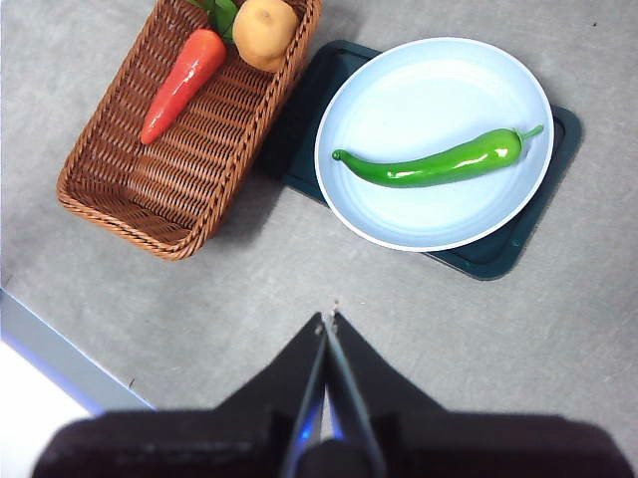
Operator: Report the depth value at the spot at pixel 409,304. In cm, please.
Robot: Roughly 38.1 centimetres.
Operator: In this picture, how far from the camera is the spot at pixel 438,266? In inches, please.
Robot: The spot at pixel 438,266 sits about 15.0 inches away.
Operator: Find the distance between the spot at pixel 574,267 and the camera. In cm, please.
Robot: That's 35.0 centimetres.
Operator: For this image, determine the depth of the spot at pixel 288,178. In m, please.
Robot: It's roughly 0.444 metres from the lens.
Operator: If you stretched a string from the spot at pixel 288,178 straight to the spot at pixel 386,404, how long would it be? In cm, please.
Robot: It comes to 37.7 centimetres.
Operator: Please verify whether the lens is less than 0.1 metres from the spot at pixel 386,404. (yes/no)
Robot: Yes.
